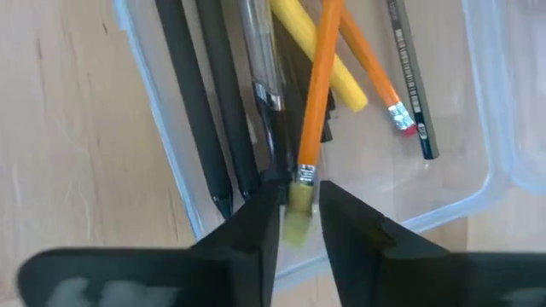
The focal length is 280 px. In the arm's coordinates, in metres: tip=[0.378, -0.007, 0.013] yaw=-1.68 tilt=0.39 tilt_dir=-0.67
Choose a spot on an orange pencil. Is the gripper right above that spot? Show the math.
Orange pencil: pixel (317, 95)
Going straight down, the gripper lands at: (300, 201)
Error right in the picture: about 0.006 m
Error up in the picture: about 0.041 m
Picture right, in the arm's axes = (cos(yaw), sin(yaw)) = (cos(-1.68), sin(-1.68)) = (-0.109, -0.994)
Picture up, in the arm's axes = (-sin(yaw), cos(yaw)) = (0.994, -0.109)
Move = error right * picture right + error up * picture up = 0.006 * (-0.109, -0.994) + 0.041 * (0.994, -0.109) = (0.040, -0.010) m
Goal = tip + move = (0.378, -0.007) + (0.040, -0.010) = (0.418, -0.017) m
Length of the move = sqrt(0.040^2 + (-0.010)^2) = 0.041 m
Lined up (within 0.02 m)? 0.041 >= 0.02, so no
